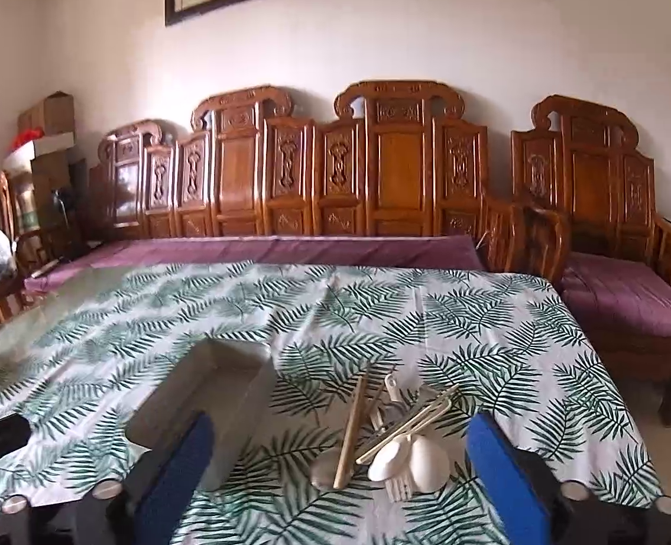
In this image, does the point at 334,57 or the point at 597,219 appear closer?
the point at 597,219

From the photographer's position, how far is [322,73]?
4.604ft

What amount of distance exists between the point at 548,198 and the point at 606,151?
1.209 feet

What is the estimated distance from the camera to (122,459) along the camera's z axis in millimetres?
337

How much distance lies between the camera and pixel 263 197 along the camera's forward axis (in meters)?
1.536

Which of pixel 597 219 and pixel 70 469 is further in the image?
pixel 597 219

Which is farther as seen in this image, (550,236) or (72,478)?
(550,236)

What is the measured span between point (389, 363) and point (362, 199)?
3.380ft

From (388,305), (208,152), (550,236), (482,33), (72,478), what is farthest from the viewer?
(208,152)

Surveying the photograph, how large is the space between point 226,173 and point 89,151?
1069mm

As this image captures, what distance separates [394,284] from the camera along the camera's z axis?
747mm

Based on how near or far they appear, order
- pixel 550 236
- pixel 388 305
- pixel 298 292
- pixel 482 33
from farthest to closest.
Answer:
pixel 482 33 → pixel 550 236 → pixel 298 292 → pixel 388 305

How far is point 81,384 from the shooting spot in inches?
18.47

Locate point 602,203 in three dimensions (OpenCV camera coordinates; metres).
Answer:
(1.085, -0.323, 1.185)

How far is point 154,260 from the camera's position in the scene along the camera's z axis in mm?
1360

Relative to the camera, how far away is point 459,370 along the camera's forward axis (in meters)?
0.475

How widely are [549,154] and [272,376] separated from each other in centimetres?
136.6

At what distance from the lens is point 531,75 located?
3.902 ft

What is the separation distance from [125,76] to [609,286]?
2.405m

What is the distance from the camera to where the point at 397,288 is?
0.729 meters

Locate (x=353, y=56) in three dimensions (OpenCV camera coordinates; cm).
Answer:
(7.0, -92.3, 135.0)

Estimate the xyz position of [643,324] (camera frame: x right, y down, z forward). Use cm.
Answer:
(85.3, 11.0, 73.4)

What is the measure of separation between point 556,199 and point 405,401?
1227 millimetres
